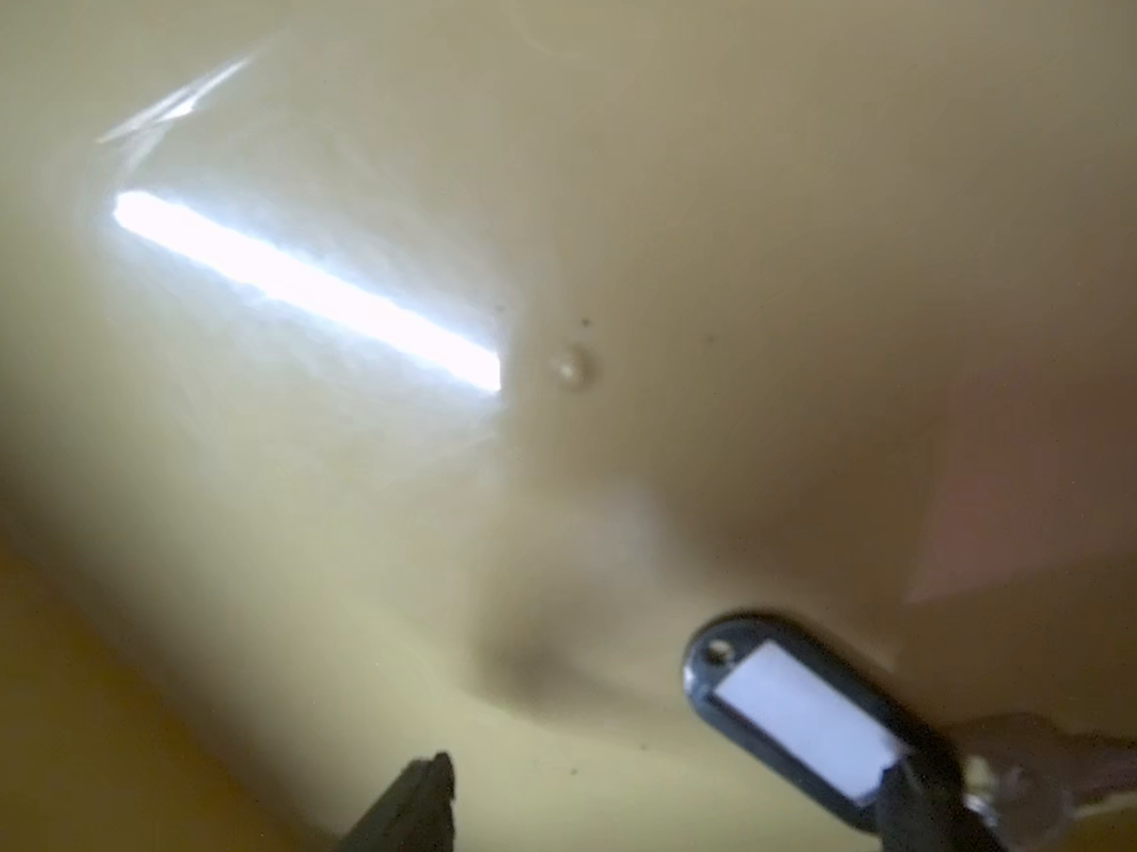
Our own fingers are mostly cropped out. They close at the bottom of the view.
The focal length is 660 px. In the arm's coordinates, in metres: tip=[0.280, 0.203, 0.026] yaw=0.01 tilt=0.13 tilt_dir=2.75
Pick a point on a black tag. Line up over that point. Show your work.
Black tag: pixel (806, 725)
Going straight down, the gripper lands at: (669, 719)
Gap right in the picture ~ 0.021 m
Gap up in the picture ~ 0.006 m
Picture right, in the arm's axes = (cos(yaw), sin(yaw)) = (cos(0.01), sin(0.01)) = (1.000, 0.010)
Picture up, in the arm's axes = (-sin(yaw), cos(yaw)) = (-0.010, 1.000)
Move = gap right * picture right + gap up * picture up = 0.021 * (1.000, 0.010) + 0.006 * (-0.010, 1.000) = (0.021, 0.006) m
Target = tip + move = (0.280, 0.203) + (0.021, 0.006) = (0.301, 0.209) m
Length of the move = sqrt(0.021**2 + 0.006**2) = 0.022 m
Already lined up (within 0.02 m)? 0.022 >= 0.02, so no
